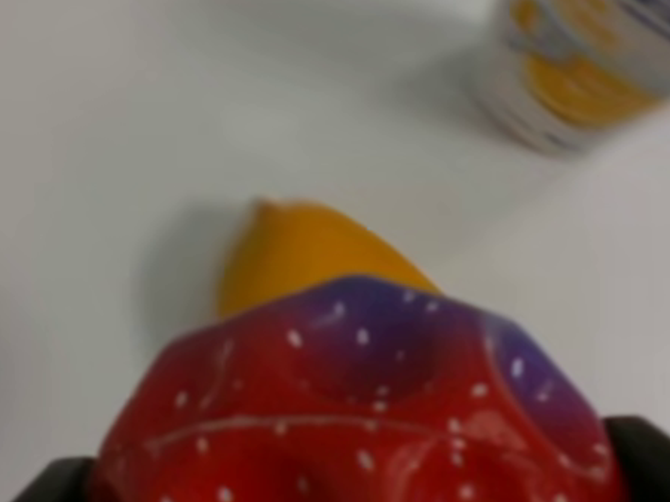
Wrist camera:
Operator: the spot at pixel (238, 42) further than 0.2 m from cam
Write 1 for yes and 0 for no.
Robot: 1
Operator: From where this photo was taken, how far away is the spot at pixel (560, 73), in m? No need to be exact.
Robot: about 0.25 m
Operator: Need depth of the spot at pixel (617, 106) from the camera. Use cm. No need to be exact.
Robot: about 25 cm
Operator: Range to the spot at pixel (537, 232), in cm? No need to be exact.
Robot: about 30 cm
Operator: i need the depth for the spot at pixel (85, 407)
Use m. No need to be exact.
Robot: about 0.27 m
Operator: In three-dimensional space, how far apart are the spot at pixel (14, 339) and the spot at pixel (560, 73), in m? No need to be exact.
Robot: about 0.18 m
